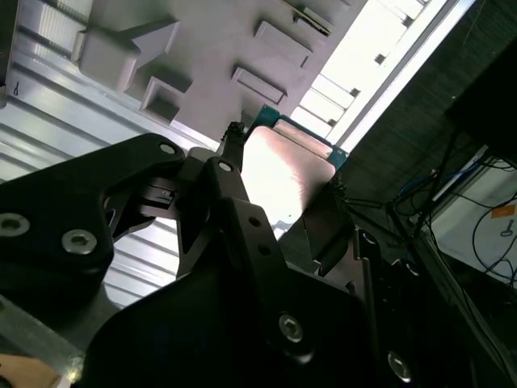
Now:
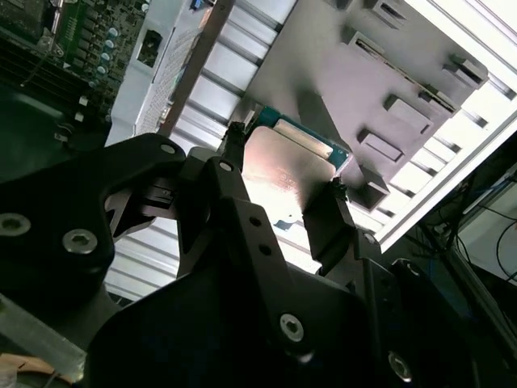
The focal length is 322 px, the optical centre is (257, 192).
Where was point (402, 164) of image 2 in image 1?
[290, 110]
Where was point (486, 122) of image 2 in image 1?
[383, 57]
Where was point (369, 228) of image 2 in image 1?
hidden
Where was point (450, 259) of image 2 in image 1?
[417, 248]
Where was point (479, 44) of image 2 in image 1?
out of view
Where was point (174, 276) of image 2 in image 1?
hidden
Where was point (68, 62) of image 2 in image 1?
out of view
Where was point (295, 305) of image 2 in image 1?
on the gripper
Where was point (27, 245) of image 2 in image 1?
on the gripper
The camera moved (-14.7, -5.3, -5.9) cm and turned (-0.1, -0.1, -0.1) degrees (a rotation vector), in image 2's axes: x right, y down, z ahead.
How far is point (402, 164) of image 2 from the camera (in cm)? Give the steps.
Same point in image 1: (290, 110)
Lens distortion: small
Without the rotation = (290, 110) rotated by (0.1, 0.1, 0.1) degrees = (291, 109)
Disparity in x = 291 - 402 = -111 px
Pixels from centre = 291 - 257 = 34 px
Depth = (focal length * move right - pixels from centre * move ahead) / disparity = (322 * (-14.7) - 34 * (-5.9)) / (-111) = (-4733.4 - (-200.6)) / (-111) = -4532.8 / (-111) = 40.8 cm
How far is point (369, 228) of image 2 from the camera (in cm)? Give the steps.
Same point in image 1: hidden, so can't triangulate
Estimated depth ≈ 46.9 cm
